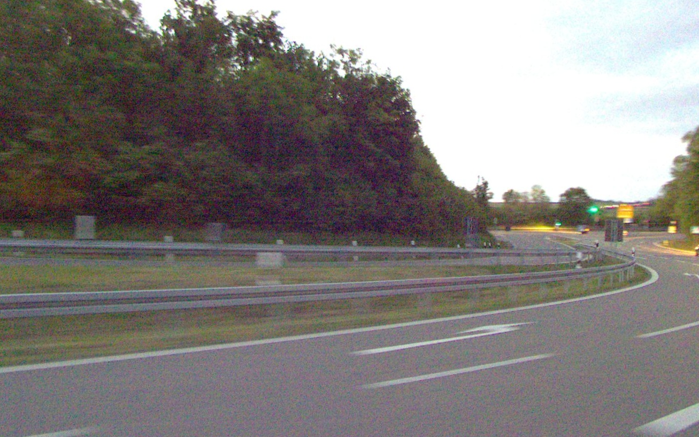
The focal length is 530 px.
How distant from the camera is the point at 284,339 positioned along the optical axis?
8412 mm

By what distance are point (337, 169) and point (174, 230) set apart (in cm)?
1219

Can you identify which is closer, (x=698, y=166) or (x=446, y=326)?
(x=446, y=326)

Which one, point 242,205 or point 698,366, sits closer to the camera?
point 698,366

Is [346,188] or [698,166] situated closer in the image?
[346,188]

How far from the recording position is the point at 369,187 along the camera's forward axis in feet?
111

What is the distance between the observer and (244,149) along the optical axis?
32571mm

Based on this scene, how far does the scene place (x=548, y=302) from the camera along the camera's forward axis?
14.7 meters

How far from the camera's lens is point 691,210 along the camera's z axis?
7735 cm

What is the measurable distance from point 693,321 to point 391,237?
83.4 ft

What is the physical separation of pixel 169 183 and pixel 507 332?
20699mm

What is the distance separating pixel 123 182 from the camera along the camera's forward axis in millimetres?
23825

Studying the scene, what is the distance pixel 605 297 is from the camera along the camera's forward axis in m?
16.2

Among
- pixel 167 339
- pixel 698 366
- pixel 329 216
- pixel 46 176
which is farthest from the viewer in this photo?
pixel 329 216

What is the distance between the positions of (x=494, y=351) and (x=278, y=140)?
2516 cm

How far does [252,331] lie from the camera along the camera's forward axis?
30.1 ft

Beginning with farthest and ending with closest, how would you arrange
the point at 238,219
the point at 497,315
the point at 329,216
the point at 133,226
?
the point at 329,216, the point at 238,219, the point at 133,226, the point at 497,315

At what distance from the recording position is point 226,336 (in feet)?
28.9

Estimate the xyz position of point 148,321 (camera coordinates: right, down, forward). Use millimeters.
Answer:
(-3766, 1861, 9733)

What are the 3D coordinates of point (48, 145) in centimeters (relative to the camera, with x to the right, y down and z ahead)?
(-1371, -316, 2385)

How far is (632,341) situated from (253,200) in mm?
22223

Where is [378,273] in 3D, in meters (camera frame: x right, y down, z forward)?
(0.83, 1.55, 15.28)

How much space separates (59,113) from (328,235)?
15.4m
